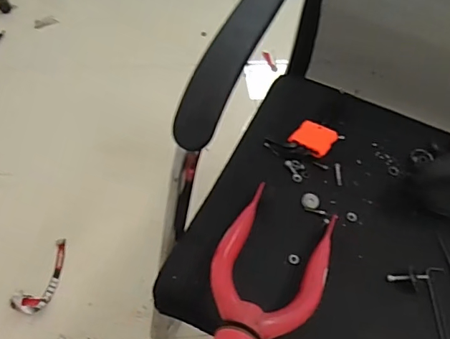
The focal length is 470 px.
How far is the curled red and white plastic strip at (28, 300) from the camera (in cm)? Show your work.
Edge pixels: (65, 239), (11, 306)
Actual span ≈ 18.3 cm
Span in pixels = √((65 - 11)² + (306 - 239)²) = 86 px
Distance from the camera = focal length · actual span / span in pixels = 470 · 18.3 / 86 = 100.0 cm
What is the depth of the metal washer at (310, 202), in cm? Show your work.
Edge pixels: (300, 201), (319, 201)
Actual span ≈ 2.5 cm
Span in pixels = 319 - 300 = 19 px
Distance from the camera = focal length · actual span / span in pixels = 470 · 2.5 / 19 = 61.8 cm
